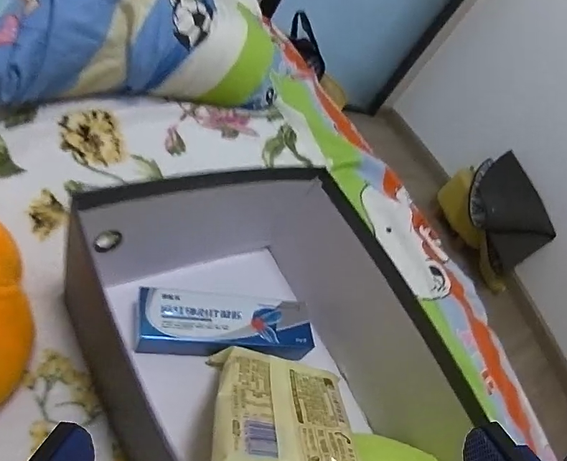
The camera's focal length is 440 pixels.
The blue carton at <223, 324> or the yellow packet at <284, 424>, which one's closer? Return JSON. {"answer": "yellow packet"}
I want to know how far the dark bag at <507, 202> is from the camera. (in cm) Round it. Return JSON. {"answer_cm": 149}
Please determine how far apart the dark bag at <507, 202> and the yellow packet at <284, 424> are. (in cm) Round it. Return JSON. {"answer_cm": 151}
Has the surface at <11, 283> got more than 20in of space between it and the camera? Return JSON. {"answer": false}
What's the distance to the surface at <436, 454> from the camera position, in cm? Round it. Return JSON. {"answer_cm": 30}
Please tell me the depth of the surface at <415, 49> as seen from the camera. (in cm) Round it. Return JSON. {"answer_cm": 181}
